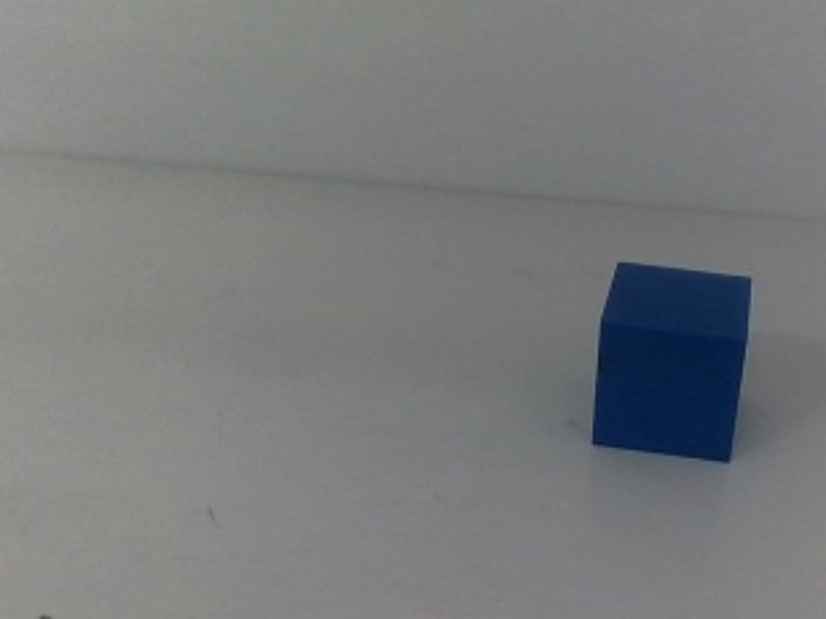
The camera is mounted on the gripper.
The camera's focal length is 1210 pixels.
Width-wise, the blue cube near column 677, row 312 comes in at 5 centimeters.
